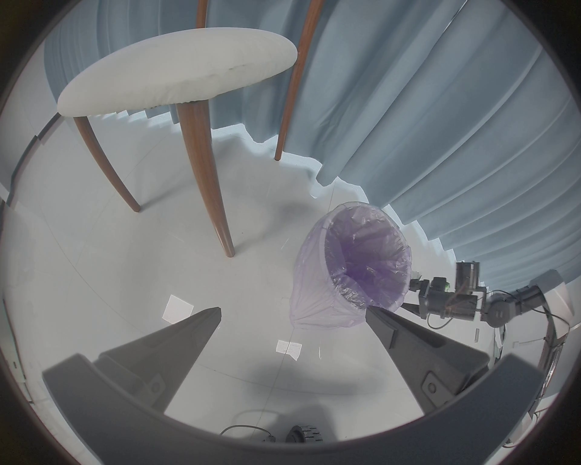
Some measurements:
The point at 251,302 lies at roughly 41 cm from the camera.
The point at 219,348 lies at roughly 34 cm from the camera.
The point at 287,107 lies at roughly 40 cm from the camera.
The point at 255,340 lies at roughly 37 cm from the camera.
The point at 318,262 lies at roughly 25 cm from the camera.
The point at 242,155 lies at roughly 57 cm from the camera.
